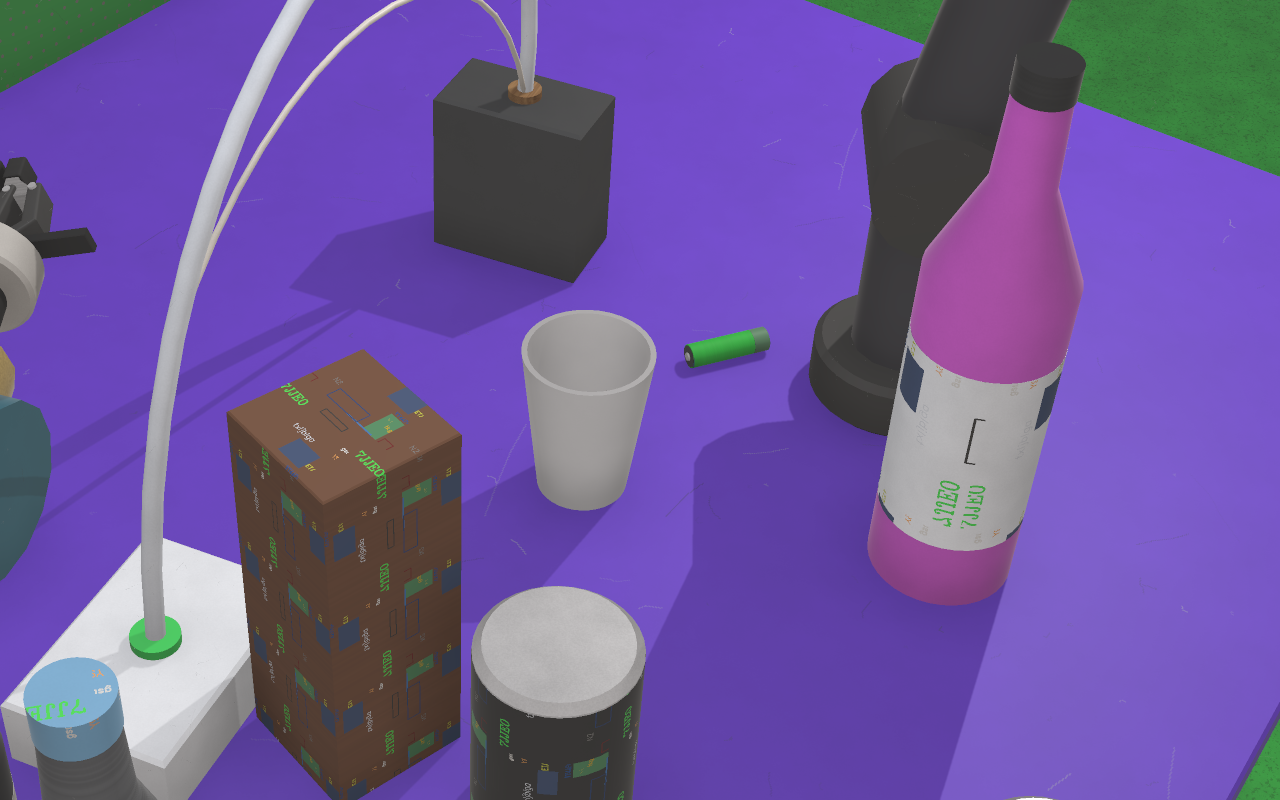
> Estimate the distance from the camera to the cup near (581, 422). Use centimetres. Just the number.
99.8
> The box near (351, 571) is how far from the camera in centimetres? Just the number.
80.2
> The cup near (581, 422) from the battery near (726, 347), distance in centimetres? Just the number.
17.1
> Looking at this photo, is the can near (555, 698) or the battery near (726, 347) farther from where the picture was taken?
battery
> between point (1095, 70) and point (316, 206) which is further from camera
point (1095, 70)
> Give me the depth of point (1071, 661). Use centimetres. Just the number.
98.9
